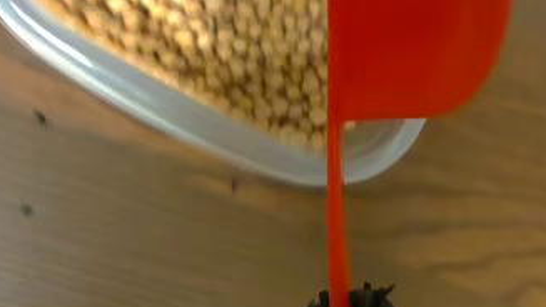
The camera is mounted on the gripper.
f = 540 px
pixel (74, 169) range from camera	9 in
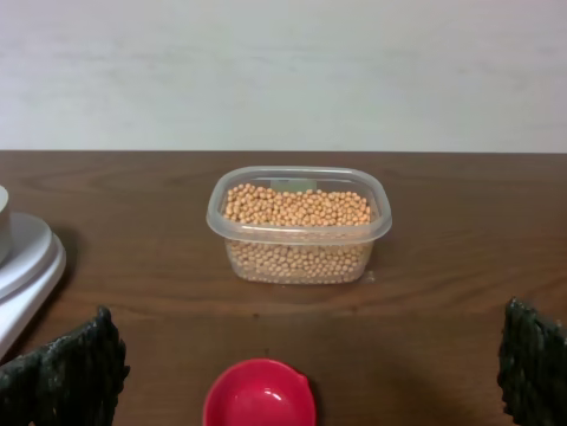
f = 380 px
pixel (412, 82) range from camera	22 in
